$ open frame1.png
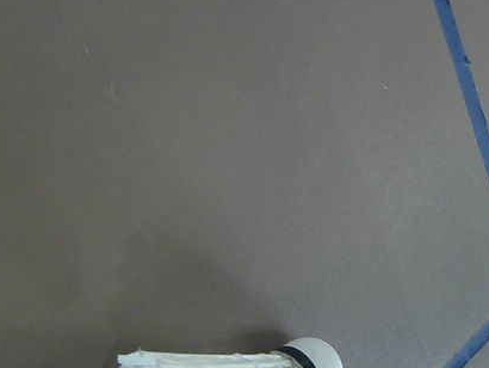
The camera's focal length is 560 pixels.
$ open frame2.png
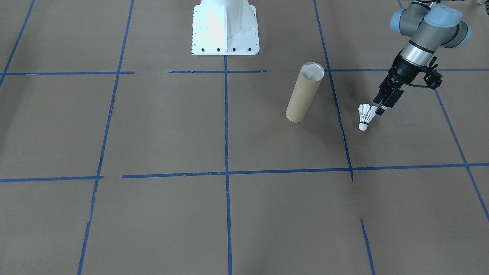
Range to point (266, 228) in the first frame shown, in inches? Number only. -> 8.9
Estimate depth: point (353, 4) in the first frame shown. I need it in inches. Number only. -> 9.4
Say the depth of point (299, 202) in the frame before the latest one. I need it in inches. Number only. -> 9.2
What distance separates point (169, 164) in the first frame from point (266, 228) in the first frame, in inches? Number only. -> 1.9
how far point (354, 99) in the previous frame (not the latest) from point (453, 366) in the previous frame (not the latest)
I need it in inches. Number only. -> 5.9
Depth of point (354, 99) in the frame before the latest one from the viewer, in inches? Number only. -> 9.6
